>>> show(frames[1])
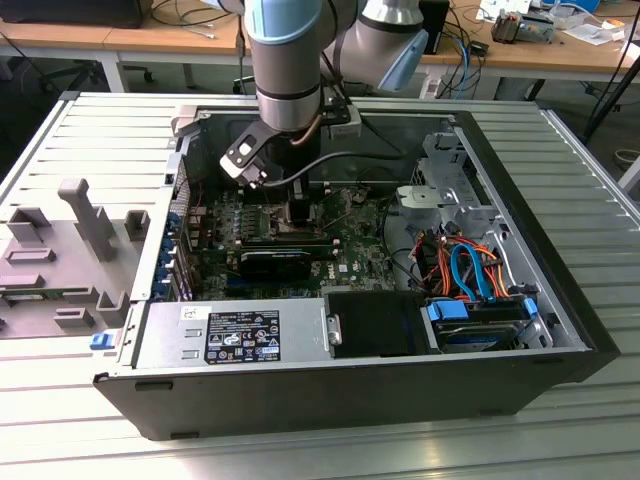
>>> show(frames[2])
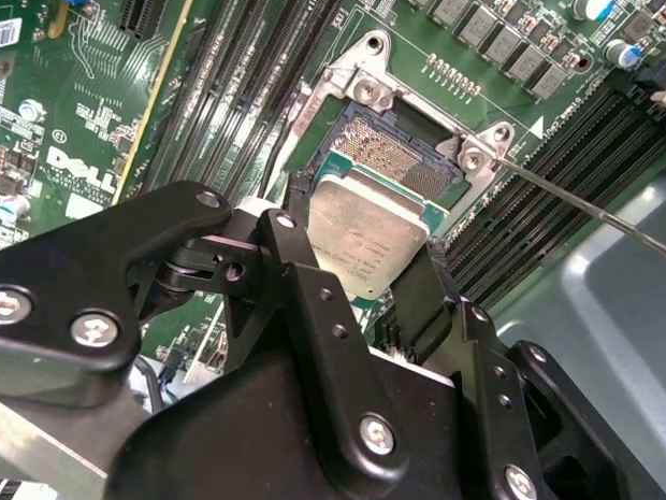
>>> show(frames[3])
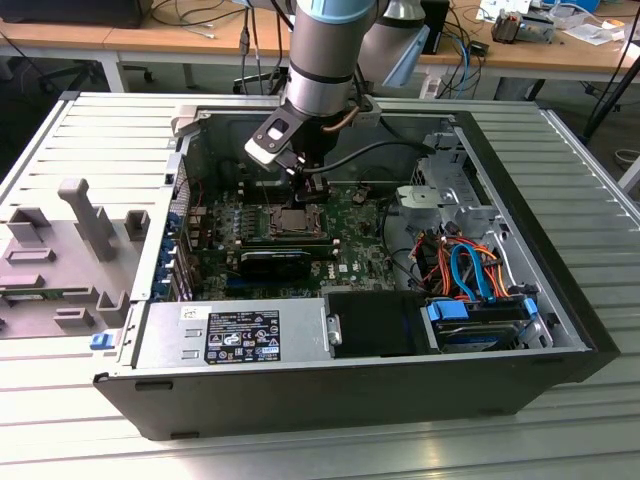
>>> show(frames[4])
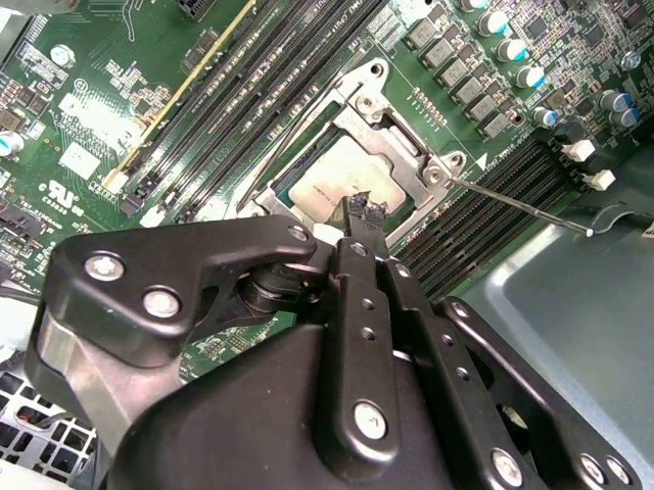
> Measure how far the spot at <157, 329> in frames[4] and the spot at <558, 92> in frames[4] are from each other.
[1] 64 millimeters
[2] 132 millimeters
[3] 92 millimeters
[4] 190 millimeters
4
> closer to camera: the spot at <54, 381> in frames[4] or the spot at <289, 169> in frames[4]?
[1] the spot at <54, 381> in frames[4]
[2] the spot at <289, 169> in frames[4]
1
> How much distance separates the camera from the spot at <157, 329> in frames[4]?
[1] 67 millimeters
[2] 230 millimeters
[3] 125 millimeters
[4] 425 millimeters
1
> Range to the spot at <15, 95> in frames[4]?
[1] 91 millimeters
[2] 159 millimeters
2
